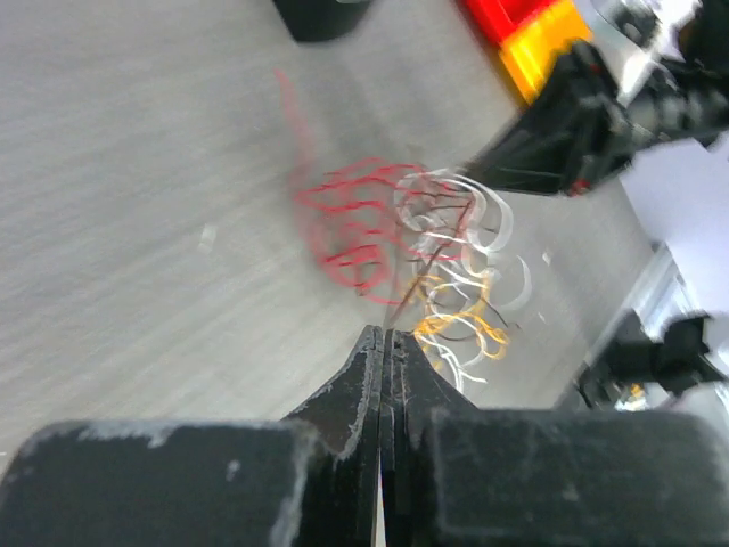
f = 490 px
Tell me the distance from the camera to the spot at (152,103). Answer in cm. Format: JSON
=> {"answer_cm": 40}
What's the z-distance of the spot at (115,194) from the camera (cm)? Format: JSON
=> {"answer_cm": 37}
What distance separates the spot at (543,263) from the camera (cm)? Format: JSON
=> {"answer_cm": 65}
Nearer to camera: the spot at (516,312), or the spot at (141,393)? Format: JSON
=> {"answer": "spot at (141,393)"}
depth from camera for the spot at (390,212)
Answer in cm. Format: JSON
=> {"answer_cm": 51}
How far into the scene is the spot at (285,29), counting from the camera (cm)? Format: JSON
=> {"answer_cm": 49}
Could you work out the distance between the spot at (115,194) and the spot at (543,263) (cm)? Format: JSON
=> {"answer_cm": 51}
